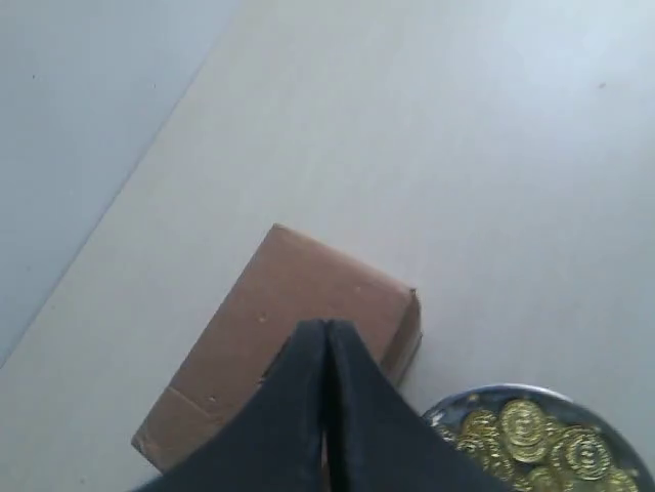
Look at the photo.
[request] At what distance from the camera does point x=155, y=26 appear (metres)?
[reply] 0.600 m.
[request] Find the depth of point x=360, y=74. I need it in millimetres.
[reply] 615 mm.
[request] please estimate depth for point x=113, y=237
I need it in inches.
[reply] 23.3 in.
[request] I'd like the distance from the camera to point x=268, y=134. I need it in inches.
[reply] 23.9 in.
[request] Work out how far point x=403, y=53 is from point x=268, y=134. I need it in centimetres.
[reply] 19.1 cm.
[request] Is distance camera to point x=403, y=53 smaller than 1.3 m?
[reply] Yes.
